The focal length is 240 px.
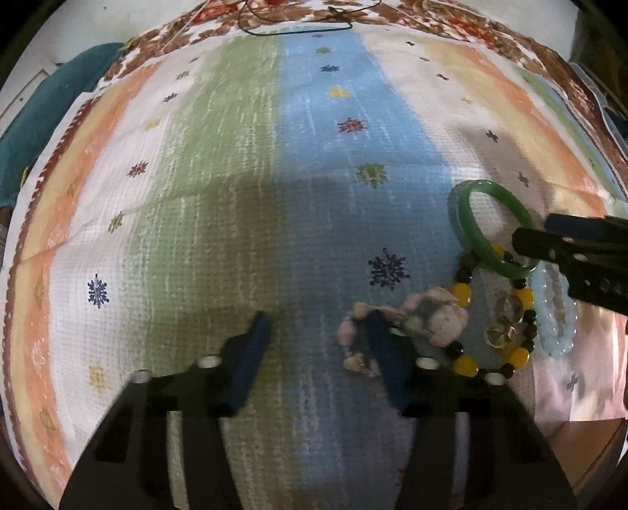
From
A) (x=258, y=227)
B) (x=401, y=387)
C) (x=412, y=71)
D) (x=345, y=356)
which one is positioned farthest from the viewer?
(x=412, y=71)

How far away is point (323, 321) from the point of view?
4.45 inches

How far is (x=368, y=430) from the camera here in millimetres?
92

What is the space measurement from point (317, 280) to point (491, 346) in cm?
10.6

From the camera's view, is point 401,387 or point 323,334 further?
point 323,334

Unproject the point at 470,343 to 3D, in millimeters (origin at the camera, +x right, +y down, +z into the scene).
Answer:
(82, 46, 106)

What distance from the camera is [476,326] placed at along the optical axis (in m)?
0.108

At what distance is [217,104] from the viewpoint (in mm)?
181

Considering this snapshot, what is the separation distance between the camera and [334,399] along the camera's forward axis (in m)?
0.099

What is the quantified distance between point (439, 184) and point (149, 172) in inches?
8.61

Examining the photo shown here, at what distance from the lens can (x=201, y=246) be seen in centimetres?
12.7

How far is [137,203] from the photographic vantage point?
142 millimetres

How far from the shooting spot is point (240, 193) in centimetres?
13.9

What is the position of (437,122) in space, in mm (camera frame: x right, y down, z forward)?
(102, -117, 164)

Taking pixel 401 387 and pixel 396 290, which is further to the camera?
pixel 396 290

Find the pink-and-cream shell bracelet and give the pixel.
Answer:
[439, 318]

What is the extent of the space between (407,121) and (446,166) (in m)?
0.053

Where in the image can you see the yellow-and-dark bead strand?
(494, 325)

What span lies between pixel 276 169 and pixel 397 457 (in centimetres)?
18.1
